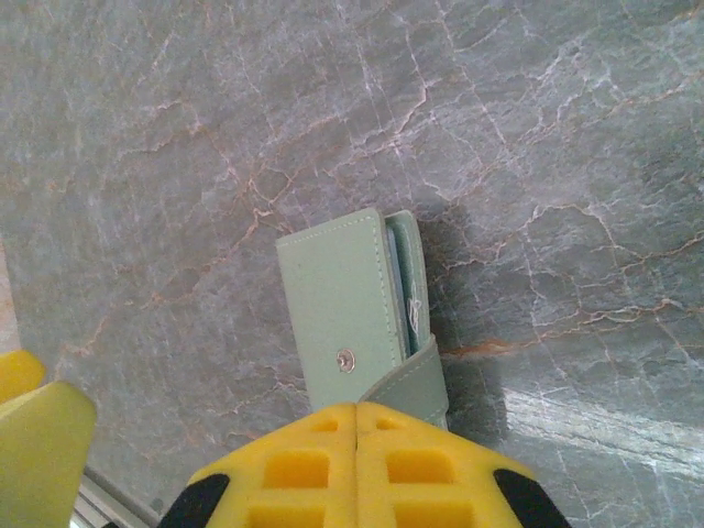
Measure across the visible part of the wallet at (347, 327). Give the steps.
True size ≈ 5.1 cm
Endpoints: (295, 337), (428, 314)
Size in the image = √((428 - 295)² + (337 - 314)²) = 135 px
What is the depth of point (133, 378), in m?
0.34
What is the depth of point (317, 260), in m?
0.15
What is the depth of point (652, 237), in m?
0.12
